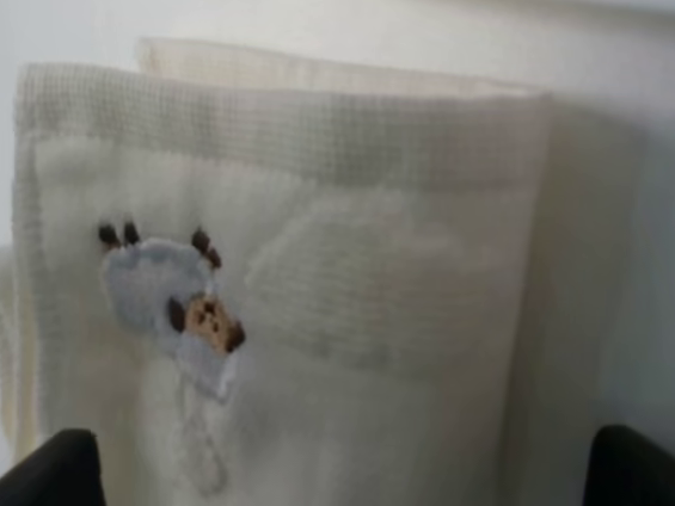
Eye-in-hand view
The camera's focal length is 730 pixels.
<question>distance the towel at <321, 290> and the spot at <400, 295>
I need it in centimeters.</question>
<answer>1.3cm</answer>
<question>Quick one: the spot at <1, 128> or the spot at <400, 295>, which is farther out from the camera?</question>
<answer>The spot at <1, 128></answer>
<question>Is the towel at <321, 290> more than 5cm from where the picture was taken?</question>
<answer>Yes</answer>
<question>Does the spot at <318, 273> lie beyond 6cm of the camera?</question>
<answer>Yes</answer>
